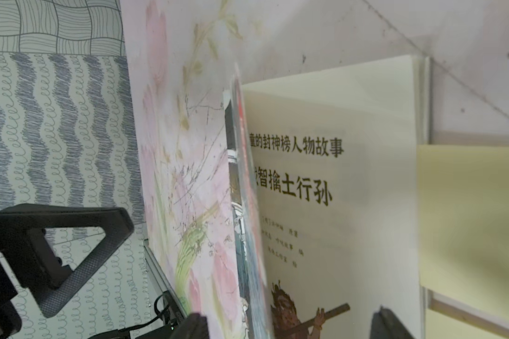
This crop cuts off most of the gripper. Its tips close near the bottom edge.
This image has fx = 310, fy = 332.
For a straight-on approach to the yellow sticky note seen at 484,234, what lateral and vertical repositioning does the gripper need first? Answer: right by 6.5 cm, up by 1.8 cm
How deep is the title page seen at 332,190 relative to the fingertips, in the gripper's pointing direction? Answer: ~7.6 cm
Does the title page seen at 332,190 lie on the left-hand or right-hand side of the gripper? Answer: right
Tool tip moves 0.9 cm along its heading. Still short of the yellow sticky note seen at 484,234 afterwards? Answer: yes
